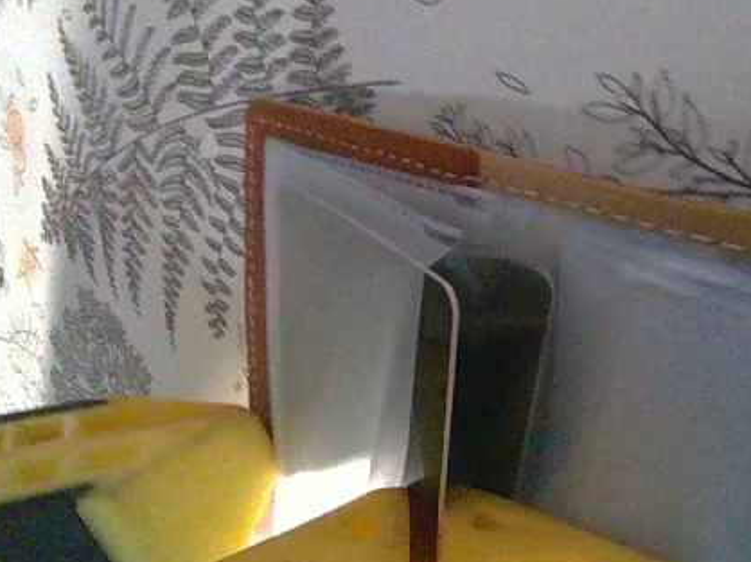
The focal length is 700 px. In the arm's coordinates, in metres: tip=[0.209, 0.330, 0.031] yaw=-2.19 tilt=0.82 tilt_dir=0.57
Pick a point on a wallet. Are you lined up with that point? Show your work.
Wallet: pixel (735, 392)
Going straight down, the gripper lands at: (509, 477)
Error right in the picture ≈ 0.034 m
Error up in the picture ≈ 0.023 m
Picture right, in the arm's axes = (cos(yaw), sin(yaw)) = (cos(-2.19), sin(-2.19)) = (-0.580, -0.814)
Picture up, in the arm's axes = (-sin(yaw), cos(yaw)) = (0.814, -0.580)
Move = error right × picture right + error up × picture up = 0.034 × (-0.580, -0.814) + 0.023 × (0.814, -0.580) = (-0.001, -0.041) m
New position = tip + move = (0.209, 0.330) + (-0.001, -0.041) = (0.208, 0.289) m
Length of the move = √((-0.001)² + (-0.041)²) = 0.041 m
Lined up (within 0.02 m)? 0.041 ≥ 0.02, so no
